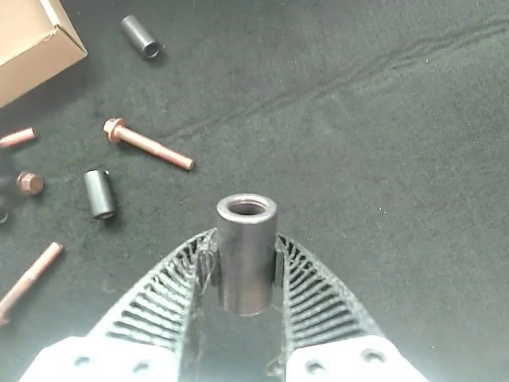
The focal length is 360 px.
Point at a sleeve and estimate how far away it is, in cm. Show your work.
Position in the image: (246, 255)
Edges: (243, 316), (245, 193)
Size in the image = √((245 − 243)² + (316 − 193)²) = 123 px
Real size ≈ 4.2 cm
Depth = focal length × real size / size in the image = 360 × 4.2 / 123 = 12.3 cm
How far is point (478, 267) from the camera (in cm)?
24.1
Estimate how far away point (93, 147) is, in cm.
30.4
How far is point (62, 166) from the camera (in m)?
0.305
